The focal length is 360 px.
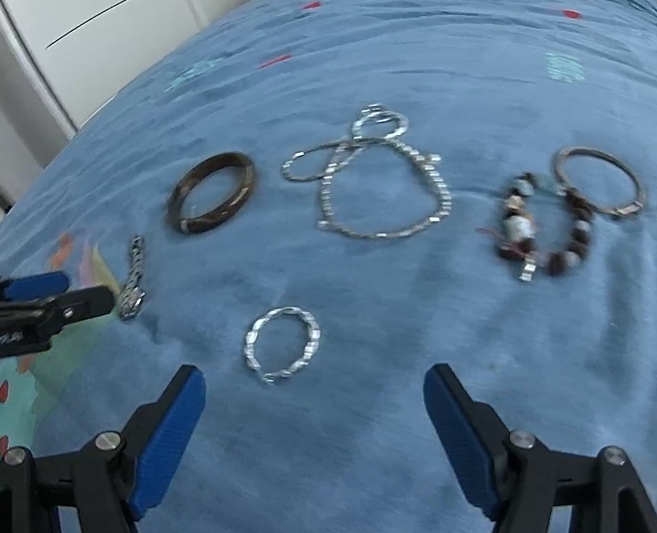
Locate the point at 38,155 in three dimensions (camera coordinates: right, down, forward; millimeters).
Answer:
(-1228, -488, 1076)

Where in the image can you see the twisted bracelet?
(282,345)

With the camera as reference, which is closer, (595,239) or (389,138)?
(595,239)

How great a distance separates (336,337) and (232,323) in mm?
60

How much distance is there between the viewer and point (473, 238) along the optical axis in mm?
174

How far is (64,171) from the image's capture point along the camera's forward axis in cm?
42.4

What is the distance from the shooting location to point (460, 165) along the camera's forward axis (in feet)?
0.688

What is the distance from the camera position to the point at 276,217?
0.725ft

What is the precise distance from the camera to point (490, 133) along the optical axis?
0.223 metres

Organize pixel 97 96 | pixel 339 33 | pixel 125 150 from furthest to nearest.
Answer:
pixel 97 96 → pixel 339 33 → pixel 125 150

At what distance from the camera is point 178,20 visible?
105.3 centimetres

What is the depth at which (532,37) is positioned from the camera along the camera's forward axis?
0.339 m

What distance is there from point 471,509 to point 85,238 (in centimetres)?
35.6

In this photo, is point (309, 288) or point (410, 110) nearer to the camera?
point (309, 288)

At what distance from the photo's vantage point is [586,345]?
0.125 m

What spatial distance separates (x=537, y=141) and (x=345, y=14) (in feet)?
1.507

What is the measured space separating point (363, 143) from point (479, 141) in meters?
0.083

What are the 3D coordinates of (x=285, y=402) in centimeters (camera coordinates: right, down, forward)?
(-1.9, 6.2, 15.2)
